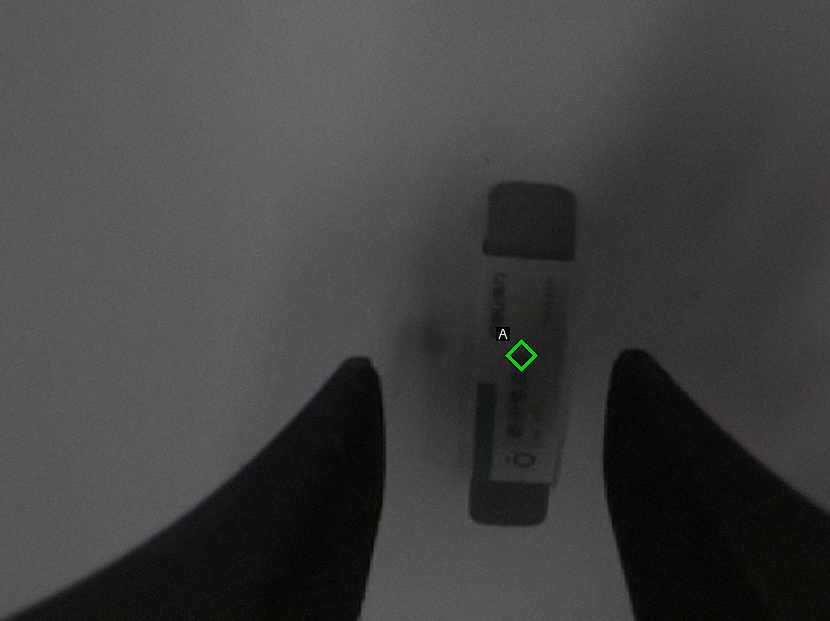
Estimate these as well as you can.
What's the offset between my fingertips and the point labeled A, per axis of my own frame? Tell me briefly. Go 4mm to the right, 3mm up and 13mm forward.
